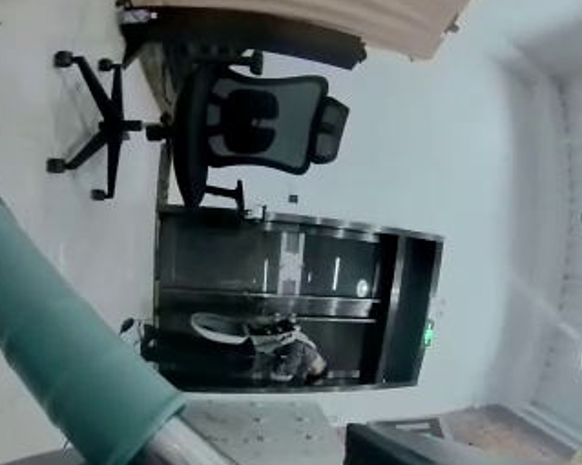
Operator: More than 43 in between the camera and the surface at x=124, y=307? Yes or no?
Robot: yes
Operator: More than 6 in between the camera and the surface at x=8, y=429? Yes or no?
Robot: yes
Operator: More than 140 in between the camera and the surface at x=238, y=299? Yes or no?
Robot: no
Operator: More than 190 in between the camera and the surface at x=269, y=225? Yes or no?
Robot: no
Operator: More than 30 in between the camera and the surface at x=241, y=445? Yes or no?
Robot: yes
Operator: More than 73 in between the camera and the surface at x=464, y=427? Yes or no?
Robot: yes
